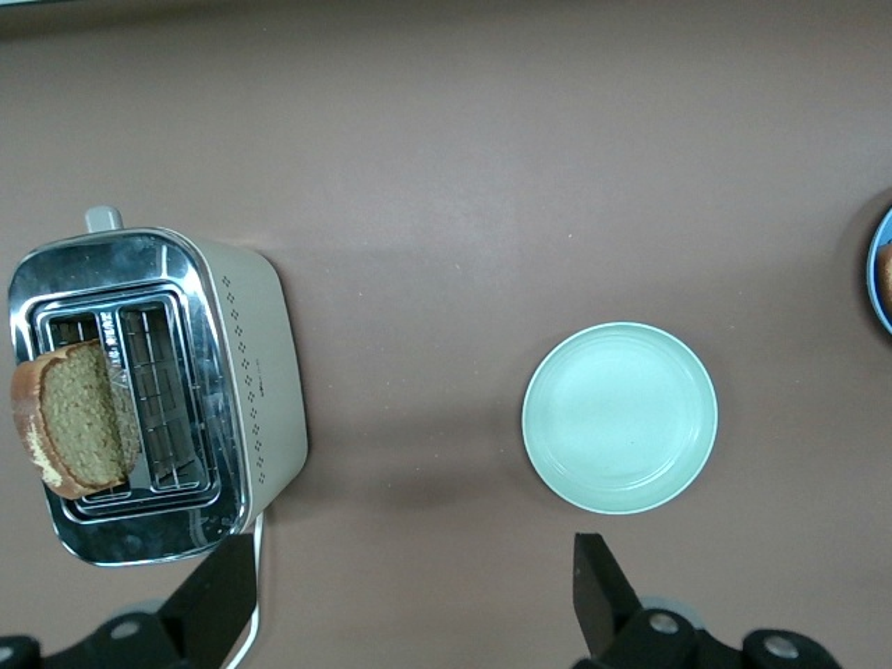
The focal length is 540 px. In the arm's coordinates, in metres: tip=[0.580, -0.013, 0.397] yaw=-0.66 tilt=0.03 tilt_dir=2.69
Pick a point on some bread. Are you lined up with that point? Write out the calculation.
Bread: at (63, 396)
Where the gripper would land: (452, 362)
Gap right in the picture ≈ -0.257 m
Gap up in the picture ≈ 0.010 m, ignoring height (the point only appears below the landing spot because of the viewpoint)
Picture right, in the arm's axes = (cos(yaw), sin(yaw)) = (cos(-0.66), sin(-0.66)) = (0.790, -0.613)
Picture up, in the arm's axes = (-sin(yaw), cos(yaw)) = (0.613, 0.790)
Move = gap right * picture right + gap up * picture up = -0.257 * (0.790, -0.613) + 0.010 * (0.613, 0.790) = (-0.197, 0.165) m
Target = tip + move = (0.580, -0.013) + (-0.197, 0.165) = (0.383, 0.152) m
Length of the move = sqrt((-0.197)^2 + 0.165^2) = 0.257 m
Lined up (within 0.02 m)? 0.257 >= 0.02, so no
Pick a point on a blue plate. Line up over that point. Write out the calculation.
Blue plate: at (620, 407)
Where the gripper would land: (452, 362)
Gap right in the picture ≈ 0.175 m
Gap up in the picture ≈ -0.049 m
Picture right, in the arm's axes = (cos(yaw), sin(yaw)) = (cos(-0.66), sin(-0.66)) = (0.790, -0.613)
Picture up, in the arm's axes = (-sin(yaw), cos(yaw)) = (0.613, 0.790)
Move = gap right * picture right + gap up * picture up = 0.175 * (0.790, -0.613) + (-0.049) * (0.613, 0.790) = (0.108, -0.146) m
Target = tip + move = (0.580, -0.013) + (0.108, -0.146) = (0.688, -0.159) m
Length of the move = sqrt(0.108^2 + (-0.146)^2) = 0.182 m
Already lined up (within 0.02 m)? 0.182 >= 0.02, so no
